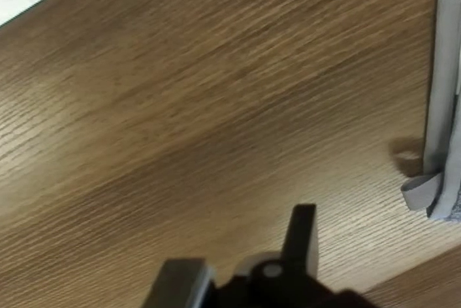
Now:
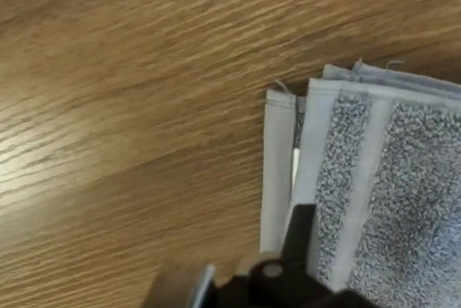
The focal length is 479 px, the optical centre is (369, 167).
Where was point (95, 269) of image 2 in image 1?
[289, 164]
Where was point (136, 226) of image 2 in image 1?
[324, 122]
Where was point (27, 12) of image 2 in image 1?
out of view
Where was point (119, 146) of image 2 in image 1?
[312, 55]
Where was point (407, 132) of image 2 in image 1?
out of view
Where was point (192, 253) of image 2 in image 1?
[370, 138]
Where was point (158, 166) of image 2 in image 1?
[344, 67]
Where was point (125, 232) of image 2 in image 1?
[314, 128]
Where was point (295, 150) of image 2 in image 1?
out of view
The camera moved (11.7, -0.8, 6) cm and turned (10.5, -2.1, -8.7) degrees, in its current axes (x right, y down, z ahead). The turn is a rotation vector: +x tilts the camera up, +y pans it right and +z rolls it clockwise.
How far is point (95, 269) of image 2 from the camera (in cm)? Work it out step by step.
In image 1: (289, 164)
Lens distortion: small
Without the rotation = (289, 164) rotated by (-10.5, 2.1, 8.7) degrees = (301, 241)
Disparity in x = 301 - 95 = 206 px
Pixels from centre = 301 - 369 = -68 px
Depth = (focal length · move right - pixels from centre · move ahead) / disparity = (479 · 11.7 - (-68) · 6) / 206 = (5604.3 - (-408)) / 206 = 6012.3 / 206 = 29.2 cm
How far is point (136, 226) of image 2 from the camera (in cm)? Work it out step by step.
In image 1: (324, 122)
Lens distortion: small
Without the rotation = (324, 122) rotated by (-10.5, 2.1, 8.7) degrees = (342, 205)
Disparity in x = 342 - 136 = 206 px
Pixels from centre = 342 - 369 = -27 px
Depth = (focal length · move right - pixels from centre · move ahead) / disparity = (479 · 11.7 - (-27) · 6) / 206 = (5604.3 - (-162)) / 206 = 5766.3 / 206 = 28.0 cm
